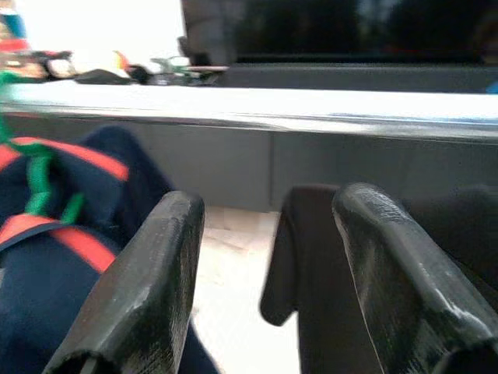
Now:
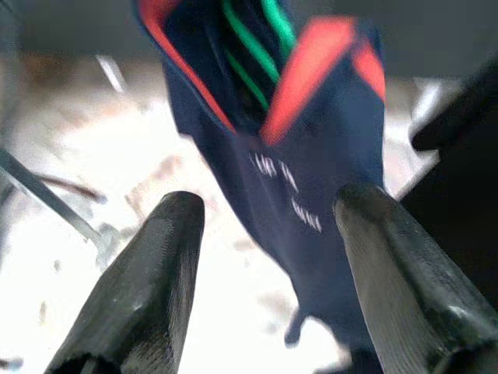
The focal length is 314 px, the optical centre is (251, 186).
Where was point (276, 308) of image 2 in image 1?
out of view
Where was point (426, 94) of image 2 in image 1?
hidden
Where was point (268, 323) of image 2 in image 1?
out of view
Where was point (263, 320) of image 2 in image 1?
out of view
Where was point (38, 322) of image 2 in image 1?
out of view
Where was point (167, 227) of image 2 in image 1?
on the gripper
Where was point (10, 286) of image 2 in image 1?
out of view
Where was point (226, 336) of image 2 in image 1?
out of view
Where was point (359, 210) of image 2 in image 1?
on the gripper
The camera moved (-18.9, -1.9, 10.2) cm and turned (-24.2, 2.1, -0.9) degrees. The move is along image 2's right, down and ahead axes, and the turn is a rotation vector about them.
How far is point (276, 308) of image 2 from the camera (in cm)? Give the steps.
In image 1: out of view, so can't triangulate
Depth by eye ≈ 76.2 cm
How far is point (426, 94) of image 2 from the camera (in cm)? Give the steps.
In image 1: hidden, so can't triangulate
Depth by eye ≈ 99.8 cm
